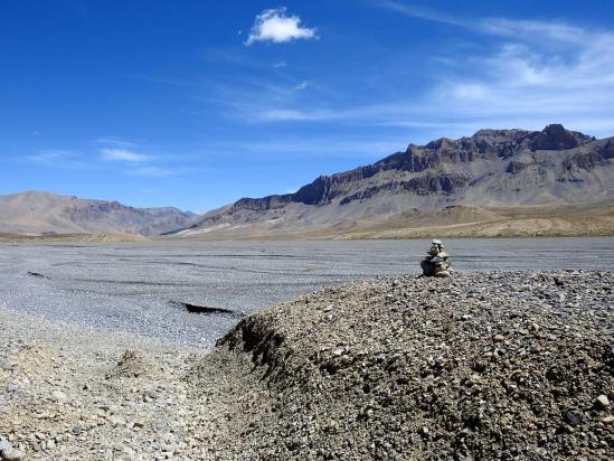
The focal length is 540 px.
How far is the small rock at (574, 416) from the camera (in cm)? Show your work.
Edge pixels: (564, 417), (584, 417)
True size ≈ 24.6 cm
Apparent size = 584 − 564 = 20 px
Distance from the camera = focal length × true size / apparent size = 540 × 24.6 / 20 = 664.2 cm
